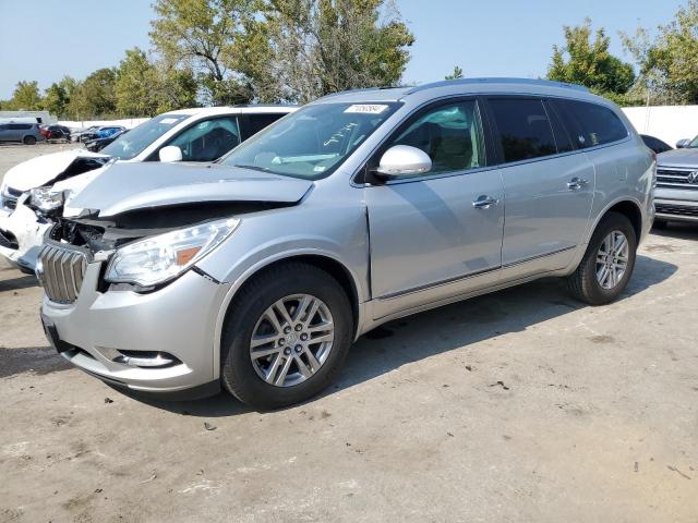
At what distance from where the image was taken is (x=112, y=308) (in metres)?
3.04

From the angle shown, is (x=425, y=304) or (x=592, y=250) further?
(x=592, y=250)

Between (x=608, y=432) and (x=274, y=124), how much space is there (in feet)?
10.4

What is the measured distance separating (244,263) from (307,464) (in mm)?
1043

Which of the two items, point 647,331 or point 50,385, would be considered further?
point 647,331

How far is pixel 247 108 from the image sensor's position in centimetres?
735

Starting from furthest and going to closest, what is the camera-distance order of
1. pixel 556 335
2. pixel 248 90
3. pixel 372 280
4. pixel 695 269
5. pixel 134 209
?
pixel 248 90 → pixel 695 269 → pixel 556 335 → pixel 372 280 → pixel 134 209

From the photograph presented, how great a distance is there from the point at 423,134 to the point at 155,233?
1.87 metres

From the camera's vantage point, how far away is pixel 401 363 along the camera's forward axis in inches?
164

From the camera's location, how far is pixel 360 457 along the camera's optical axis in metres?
3.04

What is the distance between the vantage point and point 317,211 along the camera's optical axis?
3.45 meters

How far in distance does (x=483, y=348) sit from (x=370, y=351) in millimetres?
819

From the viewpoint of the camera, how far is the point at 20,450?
3150 mm

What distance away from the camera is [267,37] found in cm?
3262

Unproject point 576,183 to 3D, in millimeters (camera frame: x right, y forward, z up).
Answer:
(1755, 4730, 602)

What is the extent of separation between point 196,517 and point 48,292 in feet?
5.58

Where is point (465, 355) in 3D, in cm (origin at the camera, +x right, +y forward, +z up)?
(81, 428, -66)

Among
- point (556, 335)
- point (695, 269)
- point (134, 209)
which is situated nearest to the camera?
point (134, 209)

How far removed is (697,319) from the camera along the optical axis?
16.3 ft

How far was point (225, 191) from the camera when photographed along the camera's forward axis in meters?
3.23

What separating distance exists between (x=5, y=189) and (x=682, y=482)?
251 inches

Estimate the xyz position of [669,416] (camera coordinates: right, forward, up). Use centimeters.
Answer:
(178, 340, -86)

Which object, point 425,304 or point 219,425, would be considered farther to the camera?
point 425,304
